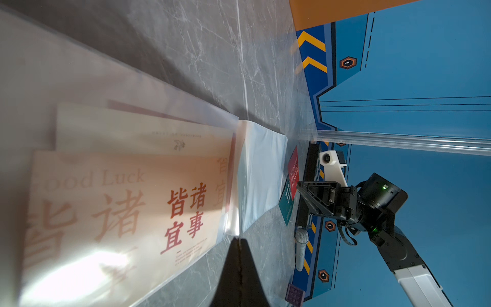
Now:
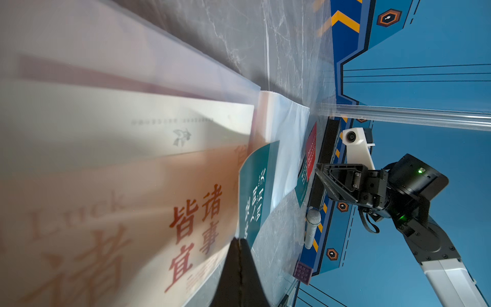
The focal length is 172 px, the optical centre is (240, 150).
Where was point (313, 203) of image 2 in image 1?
[300, 222]
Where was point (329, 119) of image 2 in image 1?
[310, 143]
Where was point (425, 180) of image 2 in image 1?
[389, 195]
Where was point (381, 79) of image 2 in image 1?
[352, 109]
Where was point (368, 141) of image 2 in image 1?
[341, 162]
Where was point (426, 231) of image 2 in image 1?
[394, 240]
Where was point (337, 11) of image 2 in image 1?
[308, 57]
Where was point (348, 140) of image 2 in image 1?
[324, 161]
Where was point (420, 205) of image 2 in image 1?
[387, 217]
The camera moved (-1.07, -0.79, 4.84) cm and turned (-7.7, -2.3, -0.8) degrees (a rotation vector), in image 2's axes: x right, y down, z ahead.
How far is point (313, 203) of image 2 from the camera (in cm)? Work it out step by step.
In image 1: (300, 222)
Lens distortion: small
Corrected for the turn = (300, 222) rotated by (7.7, 2.3, 0.8) degrees = (304, 198)
Shift in x = 304 - 313 = -9 px, too small to triangulate
Estimated depth ≈ 59.7 cm
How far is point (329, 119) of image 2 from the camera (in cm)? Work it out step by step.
In image 1: (310, 143)
Lens distortion: small
Corrected for the turn = (310, 143) rotated by (7.7, 2.3, 0.8) degrees = (320, 120)
Shift in x = 320 - 329 = -9 px, too small to triangulate
Estimated depth ≈ 62.0 cm
